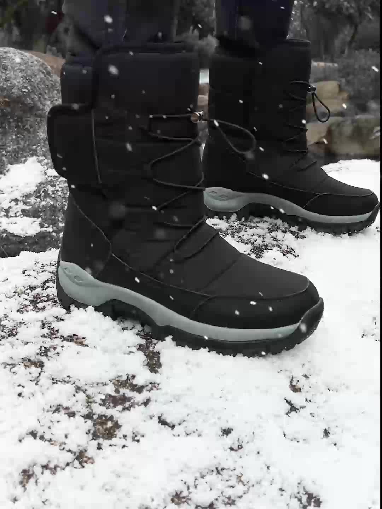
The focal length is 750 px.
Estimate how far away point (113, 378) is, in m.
0.776
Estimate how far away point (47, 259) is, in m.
1.051
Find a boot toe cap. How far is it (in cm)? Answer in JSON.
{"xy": [259, 298], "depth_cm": 80.3}
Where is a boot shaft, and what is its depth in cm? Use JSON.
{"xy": [130, 150], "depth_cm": 80.0}
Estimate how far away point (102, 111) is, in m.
0.794
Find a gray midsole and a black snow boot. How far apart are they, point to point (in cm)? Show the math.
Gray midsole: pixel (154, 309), depth ~ 82.9 cm
Black snow boot: pixel (160, 214), depth ~ 82.5 cm
Gap in the image plane ~ 10.5 cm
Depth gap = 82.9 - 82.5 = 0.4 cm
Total distance = sqrt(gap in the image plane**2 + depth gap**2) = sqrt(10.5**2 + 0.4**2) = 10.5 cm
